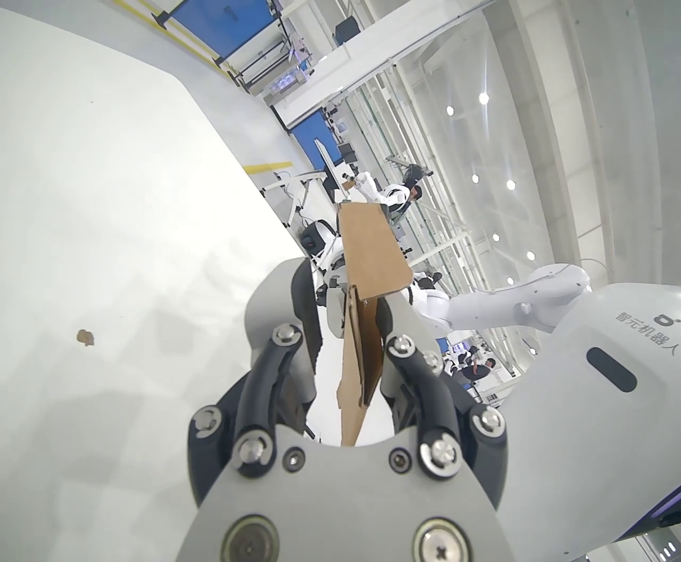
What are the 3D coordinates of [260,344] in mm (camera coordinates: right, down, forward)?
(-32, 24, 95)

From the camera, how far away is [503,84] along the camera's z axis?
385.1 cm

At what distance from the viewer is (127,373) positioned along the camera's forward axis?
0.198m

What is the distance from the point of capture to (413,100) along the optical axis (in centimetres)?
530.7

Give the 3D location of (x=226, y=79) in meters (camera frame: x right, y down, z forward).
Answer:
(-1.674, -2.791, 3.358)

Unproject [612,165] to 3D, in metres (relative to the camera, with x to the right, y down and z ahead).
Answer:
(3.740, -1.635, 3.255)

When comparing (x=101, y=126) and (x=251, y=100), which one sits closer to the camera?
(x=101, y=126)

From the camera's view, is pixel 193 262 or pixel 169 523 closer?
pixel 169 523

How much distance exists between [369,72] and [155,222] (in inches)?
205.37

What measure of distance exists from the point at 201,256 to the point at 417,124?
6.695m

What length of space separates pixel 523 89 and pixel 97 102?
5.301m

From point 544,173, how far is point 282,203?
438.7 centimetres

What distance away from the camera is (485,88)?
4132mm

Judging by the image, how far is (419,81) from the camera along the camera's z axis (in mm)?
5160

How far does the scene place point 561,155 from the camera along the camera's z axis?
141.95 inches

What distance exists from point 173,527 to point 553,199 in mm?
5780

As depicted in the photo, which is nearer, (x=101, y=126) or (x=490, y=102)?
(x=101, y=126)

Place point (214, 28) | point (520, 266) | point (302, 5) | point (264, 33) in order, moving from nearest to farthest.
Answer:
point (214, 28) → point (264, 33) → point (302, 5) → point (520, 266)

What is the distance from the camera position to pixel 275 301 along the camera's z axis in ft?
0.333

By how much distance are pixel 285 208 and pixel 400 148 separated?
4.430 m

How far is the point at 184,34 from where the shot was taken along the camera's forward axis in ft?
8.150

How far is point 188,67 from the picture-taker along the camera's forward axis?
7.692ft

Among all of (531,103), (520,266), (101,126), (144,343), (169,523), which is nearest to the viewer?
(169,523)
